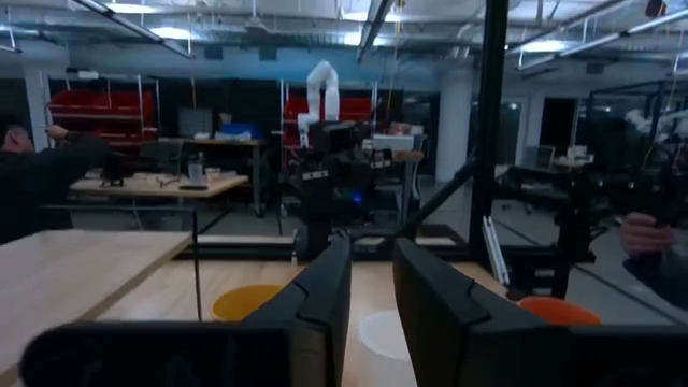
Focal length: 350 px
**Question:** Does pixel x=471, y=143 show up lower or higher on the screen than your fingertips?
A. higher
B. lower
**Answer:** A. higher

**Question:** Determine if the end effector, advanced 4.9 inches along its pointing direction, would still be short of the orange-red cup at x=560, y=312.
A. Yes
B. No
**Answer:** A. Yes

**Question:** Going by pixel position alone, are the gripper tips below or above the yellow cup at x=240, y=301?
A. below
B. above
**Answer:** B. above

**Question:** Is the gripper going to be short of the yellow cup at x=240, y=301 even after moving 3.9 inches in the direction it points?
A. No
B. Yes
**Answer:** B. Yes

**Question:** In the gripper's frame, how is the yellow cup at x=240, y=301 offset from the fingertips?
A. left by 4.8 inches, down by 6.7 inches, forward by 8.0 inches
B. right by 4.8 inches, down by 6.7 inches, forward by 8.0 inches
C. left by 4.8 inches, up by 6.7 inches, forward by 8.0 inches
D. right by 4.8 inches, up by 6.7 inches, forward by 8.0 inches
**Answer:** A. left by 4.8 inches, down by 6.7 inches, forward by 8.0 inches

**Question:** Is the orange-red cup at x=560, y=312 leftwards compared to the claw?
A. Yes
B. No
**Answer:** B. No

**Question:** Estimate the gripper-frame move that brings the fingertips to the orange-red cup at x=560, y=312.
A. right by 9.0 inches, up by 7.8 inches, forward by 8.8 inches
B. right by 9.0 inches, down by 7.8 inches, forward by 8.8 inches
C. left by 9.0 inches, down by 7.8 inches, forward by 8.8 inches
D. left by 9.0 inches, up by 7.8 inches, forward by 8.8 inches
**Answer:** B. right by 9.0 inches, down by 7.8 inches, forward by 8.8 inches

